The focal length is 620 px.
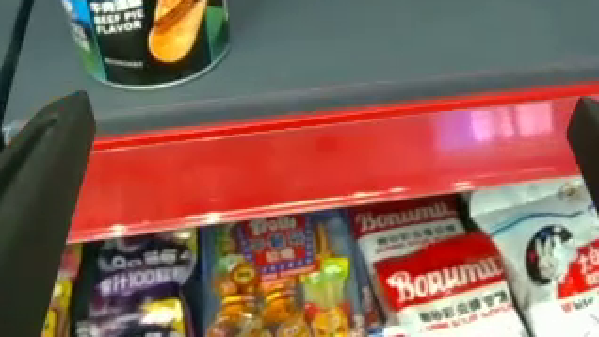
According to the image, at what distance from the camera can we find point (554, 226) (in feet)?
2.124

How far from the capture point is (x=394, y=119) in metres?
0.241

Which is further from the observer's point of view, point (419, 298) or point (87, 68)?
point (419, 298)

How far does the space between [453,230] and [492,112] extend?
0.436 m

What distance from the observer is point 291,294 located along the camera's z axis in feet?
2.000

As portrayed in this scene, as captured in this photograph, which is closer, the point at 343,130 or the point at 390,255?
the point at 343,130

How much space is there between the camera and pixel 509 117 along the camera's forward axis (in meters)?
0.247

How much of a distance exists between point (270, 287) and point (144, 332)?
0.131 metres

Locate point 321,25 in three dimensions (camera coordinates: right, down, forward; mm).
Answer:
(10, -65, 277)

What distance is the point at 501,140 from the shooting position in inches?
9.88

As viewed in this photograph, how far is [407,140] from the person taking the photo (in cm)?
24.5

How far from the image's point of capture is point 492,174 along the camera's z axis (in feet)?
0.840

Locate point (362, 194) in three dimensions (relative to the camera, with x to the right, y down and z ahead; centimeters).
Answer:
(2.5, 1.1, 25.3)

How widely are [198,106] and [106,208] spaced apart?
0.176 ft

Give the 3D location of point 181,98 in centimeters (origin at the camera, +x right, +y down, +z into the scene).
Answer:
(-4.6, -2.7, 24.1)

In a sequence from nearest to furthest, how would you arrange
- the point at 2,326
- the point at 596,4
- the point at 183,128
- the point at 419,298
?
the point at 2,326, the point at 183,128, the point at 596,4, the point at 419,298

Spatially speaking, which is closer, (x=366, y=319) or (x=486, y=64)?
(x=486, y=64)

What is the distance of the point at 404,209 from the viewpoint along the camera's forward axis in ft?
2.295

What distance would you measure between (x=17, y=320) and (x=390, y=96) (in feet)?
0.590

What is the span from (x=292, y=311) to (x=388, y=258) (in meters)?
0.116

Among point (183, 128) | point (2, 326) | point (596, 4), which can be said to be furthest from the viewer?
point (596, 4)

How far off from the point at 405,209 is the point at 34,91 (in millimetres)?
511

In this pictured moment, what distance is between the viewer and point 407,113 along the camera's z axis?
0.793ft
